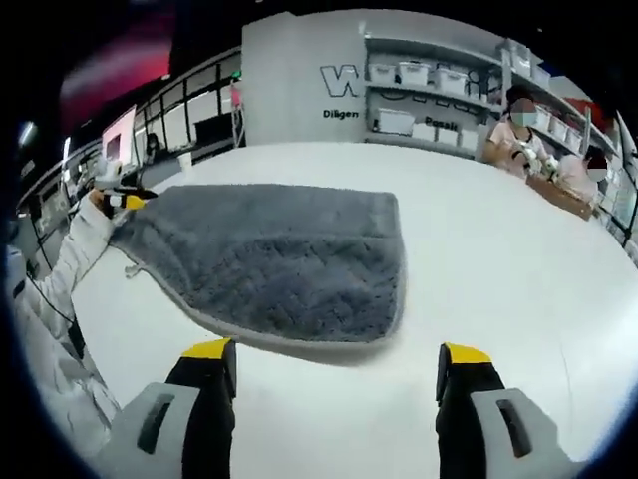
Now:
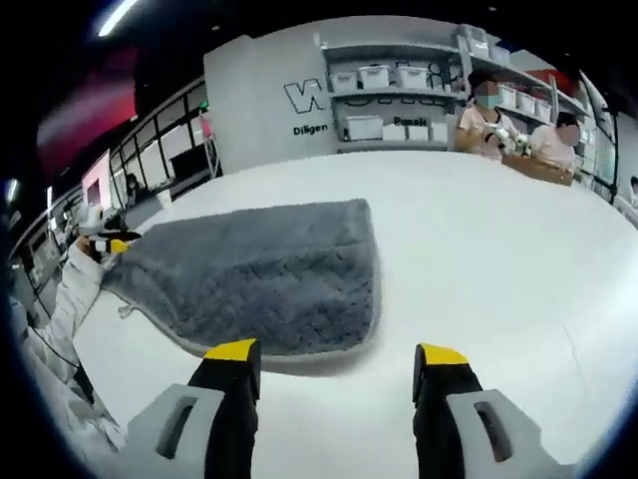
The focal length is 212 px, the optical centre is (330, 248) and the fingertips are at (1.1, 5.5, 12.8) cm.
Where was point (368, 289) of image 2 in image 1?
[393, 285]
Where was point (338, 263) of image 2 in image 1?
[365, 254]
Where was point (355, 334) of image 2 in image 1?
[378, 327]
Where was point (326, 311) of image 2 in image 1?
[350, 301]
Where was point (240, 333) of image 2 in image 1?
[257, 312]
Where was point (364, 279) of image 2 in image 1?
[390, 275]
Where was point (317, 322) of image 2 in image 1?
[340, 310]
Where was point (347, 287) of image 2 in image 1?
[372, 280]
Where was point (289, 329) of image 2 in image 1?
[311, 314]
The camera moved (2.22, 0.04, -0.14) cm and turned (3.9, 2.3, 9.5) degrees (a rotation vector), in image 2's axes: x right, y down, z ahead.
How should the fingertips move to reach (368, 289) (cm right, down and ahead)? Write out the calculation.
In image 1: (393, 285)
Lens distortion: too large to triangulate
Depth by eye: about 18.9 cm
Right of the camera = (x - centre x) * depth / focal length = (368 - 330) * 18.9 / 212 = 3.4 cm
Down from the camera = (y - centre y) * depth / focal length = (289 - 248) * 18.9 / 212 = 3.7 cm
Offset = (right, down, depth) - fingertips = (3.4, 3.7, 18.9) - (1.1, 5.5, 12.8) = (2.3, -1.8, 6.1) cm
Is that point where the fingertips would close? no
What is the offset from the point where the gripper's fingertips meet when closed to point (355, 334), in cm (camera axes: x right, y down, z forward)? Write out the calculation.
In image 1: (378, 327)
Lens distortion: too large to triangulate
Depth by eye: about 15.1 cm
Right of the camera: about 1.9 cm
Down from the camera: about 6.6 cm
Offset = (right, down, depth) - fingertips = (1.9, 6.6, 15.1) - (1.1, 5.5, 12.8) = (0.8, 1.1, 2.3) cm
Is that point where the fingertips would close? no
